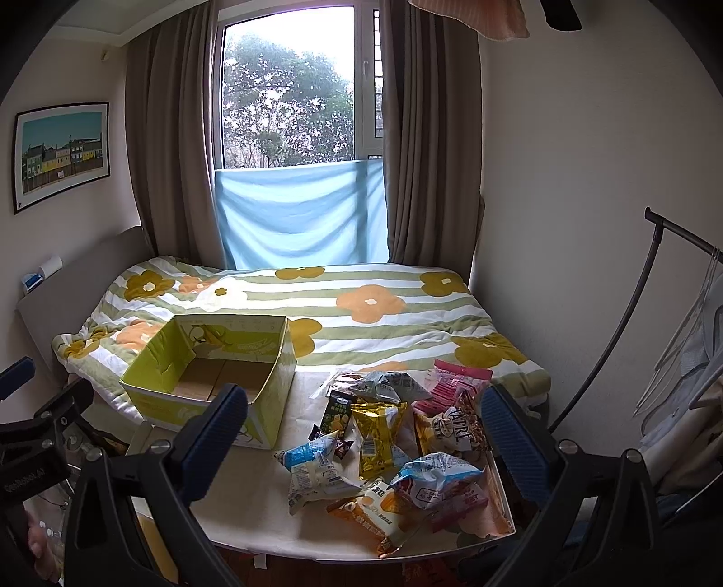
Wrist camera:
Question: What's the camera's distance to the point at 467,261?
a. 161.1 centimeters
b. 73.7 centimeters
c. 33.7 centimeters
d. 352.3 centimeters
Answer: a

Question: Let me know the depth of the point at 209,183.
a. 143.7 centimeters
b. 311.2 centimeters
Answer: a

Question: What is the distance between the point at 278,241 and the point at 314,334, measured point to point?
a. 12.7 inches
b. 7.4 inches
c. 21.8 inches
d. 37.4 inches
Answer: d

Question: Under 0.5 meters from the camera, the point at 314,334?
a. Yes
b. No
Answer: b

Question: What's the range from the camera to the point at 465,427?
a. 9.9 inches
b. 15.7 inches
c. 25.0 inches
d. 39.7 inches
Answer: b

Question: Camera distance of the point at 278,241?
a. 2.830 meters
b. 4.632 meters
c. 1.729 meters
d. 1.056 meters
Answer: c

